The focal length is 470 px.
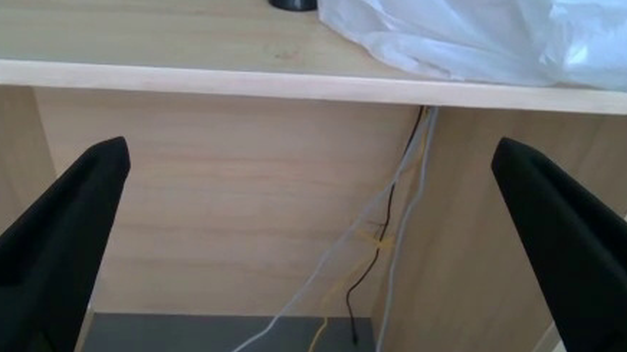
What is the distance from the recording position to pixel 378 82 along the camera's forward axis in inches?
13.00

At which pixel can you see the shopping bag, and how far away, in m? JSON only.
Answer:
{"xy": [496, 3], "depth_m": 0.284}

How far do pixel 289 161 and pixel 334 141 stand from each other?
9.8 centimetres

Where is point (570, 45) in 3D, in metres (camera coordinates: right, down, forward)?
(0.140, -0.072, 0.266)

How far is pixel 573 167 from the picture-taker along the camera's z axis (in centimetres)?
53.9

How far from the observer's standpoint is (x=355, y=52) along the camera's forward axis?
365 millimetres

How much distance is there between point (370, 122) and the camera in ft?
2.93

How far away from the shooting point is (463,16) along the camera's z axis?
1.021ft

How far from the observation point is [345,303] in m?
1.19

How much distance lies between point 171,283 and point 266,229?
295mm

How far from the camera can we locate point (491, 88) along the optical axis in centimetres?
33.5

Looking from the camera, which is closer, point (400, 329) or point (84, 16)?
point (84, 16)

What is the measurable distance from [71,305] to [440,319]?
844 millimetres

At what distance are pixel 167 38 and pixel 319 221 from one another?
28.25 inches

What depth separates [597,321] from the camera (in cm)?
9.2

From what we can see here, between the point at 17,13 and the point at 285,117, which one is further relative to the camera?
the point at 285,117

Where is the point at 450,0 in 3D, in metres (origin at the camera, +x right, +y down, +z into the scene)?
(0.089, -0.116, 0.313)

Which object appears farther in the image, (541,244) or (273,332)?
(273,332)
